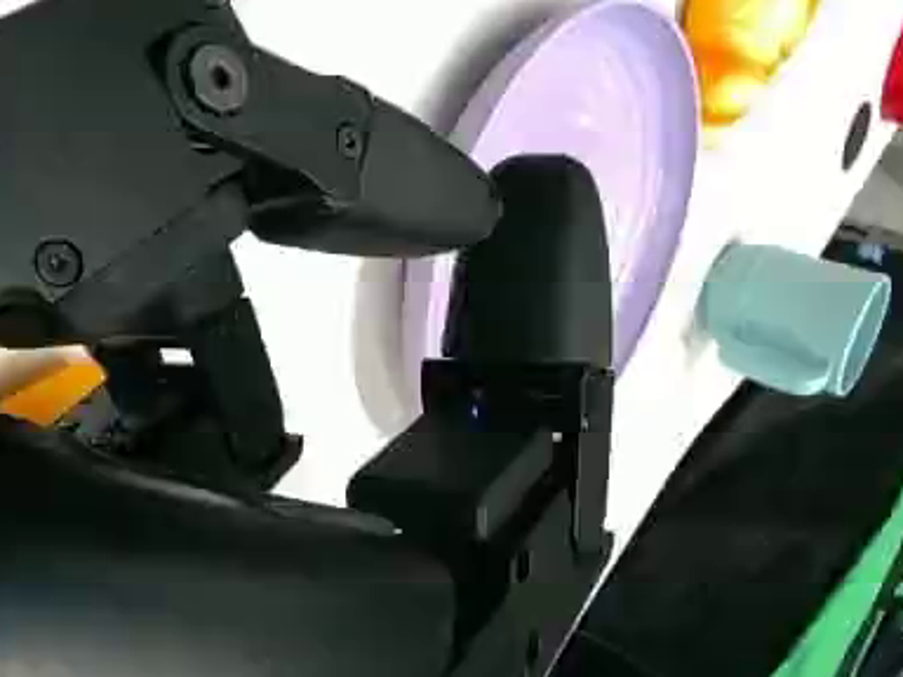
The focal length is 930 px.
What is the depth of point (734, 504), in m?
1.038
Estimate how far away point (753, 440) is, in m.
1.084
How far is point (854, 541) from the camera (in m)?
0.976
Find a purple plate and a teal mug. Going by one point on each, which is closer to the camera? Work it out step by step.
Purple plate: at (596, 88), depth ≈ 36.7 cm
Teal mug: at (793, 320), depth ≈ 54.0 cm
Compare the depths: 36.7 < 54.0
Answer: purple plate
